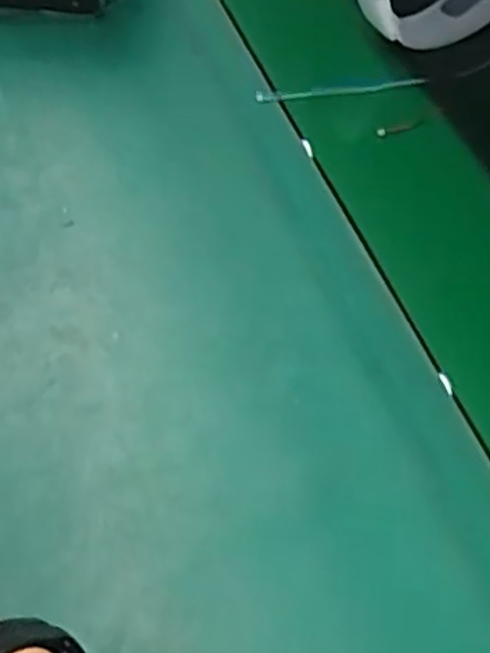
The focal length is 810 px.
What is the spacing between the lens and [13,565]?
482 mm

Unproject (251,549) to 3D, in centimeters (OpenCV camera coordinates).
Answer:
(0.4, 13.6, 50.3)

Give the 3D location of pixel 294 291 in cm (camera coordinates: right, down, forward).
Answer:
(3.6, -2.6, 59.4)

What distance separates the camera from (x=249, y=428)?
0.543 meters

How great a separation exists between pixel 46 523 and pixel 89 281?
0.187m

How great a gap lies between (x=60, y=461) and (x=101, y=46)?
444 mm

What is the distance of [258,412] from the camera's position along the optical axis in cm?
54.9

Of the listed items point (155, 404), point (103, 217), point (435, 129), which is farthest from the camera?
point (435, 129)

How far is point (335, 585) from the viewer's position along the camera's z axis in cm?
49.3

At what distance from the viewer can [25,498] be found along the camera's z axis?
0.504m

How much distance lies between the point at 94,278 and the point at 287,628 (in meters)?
0.282

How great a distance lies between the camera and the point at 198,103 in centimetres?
72.9

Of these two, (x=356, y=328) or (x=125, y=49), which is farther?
(x=125, y=49)

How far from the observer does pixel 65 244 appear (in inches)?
24.83

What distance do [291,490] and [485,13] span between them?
54.6 centimetres

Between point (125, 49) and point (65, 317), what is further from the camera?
point (125, 49)

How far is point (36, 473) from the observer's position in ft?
1.686

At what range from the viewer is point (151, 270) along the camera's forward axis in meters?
0.610

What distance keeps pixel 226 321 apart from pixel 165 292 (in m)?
0.053

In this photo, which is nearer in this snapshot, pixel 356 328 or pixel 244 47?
pixel 356 328

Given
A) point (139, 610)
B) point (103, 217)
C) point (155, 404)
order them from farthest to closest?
1. point (103, 217)
2. point (155, 404)
3. point (139, 610)

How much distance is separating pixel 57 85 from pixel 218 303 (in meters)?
0.310

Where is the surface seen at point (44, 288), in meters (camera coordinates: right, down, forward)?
(-0.148, -0.029, 0.602)
